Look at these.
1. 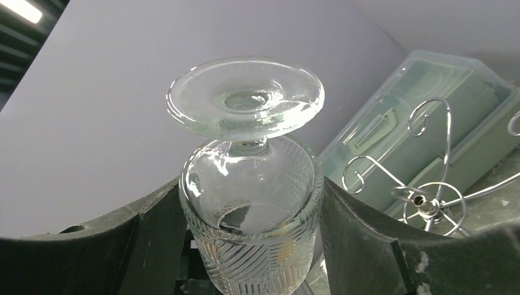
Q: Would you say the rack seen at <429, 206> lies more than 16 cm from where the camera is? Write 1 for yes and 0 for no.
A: 1
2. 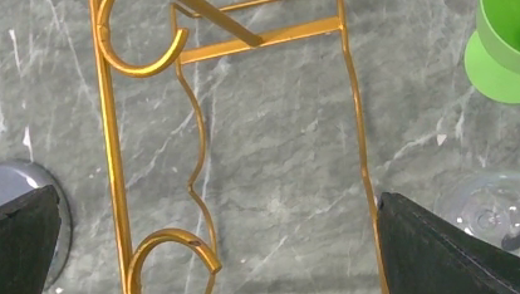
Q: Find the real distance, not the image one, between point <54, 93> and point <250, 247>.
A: 26.6 cm.
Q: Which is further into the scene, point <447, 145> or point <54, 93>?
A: Point <54, 93>.
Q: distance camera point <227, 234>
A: 50.5 cm.
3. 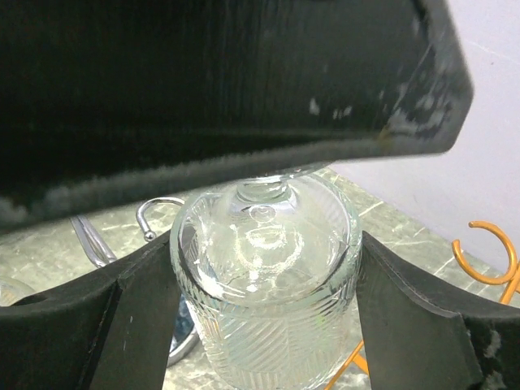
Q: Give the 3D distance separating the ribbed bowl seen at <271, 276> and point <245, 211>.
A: 2.1 cm.
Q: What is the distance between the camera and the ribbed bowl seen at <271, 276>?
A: 10.5 cm.
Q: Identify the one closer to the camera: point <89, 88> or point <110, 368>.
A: Point <89, 88>.
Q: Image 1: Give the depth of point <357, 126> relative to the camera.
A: 61.1 cm.
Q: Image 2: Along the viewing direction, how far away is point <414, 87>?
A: 46.6 cm.
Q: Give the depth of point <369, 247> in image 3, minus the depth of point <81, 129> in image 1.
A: -51.9 cm.
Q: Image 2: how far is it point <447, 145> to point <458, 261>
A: 37.8 cm.
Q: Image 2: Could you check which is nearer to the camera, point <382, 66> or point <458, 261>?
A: Point <458, 261>.
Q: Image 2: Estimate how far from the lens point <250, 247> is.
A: 49.7 cm.
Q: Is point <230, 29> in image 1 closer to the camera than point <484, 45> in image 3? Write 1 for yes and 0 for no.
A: 0
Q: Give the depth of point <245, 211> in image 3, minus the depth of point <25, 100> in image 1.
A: -49.4 cm.
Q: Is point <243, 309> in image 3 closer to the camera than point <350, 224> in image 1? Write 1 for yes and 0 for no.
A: 0
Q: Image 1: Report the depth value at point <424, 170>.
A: 49.4 cm.
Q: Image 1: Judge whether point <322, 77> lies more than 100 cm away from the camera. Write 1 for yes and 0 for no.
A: 0
